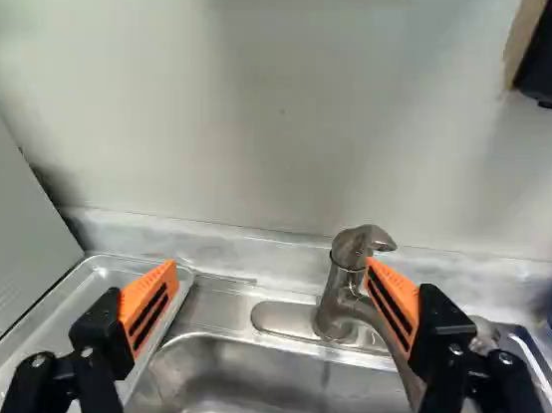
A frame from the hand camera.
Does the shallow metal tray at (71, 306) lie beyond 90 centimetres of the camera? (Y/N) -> N
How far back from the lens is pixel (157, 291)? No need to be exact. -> About 15 centimetres.
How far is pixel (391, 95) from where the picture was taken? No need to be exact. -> Maybe 27 centimetres.
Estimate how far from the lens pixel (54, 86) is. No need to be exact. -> 33 centimetres or so.
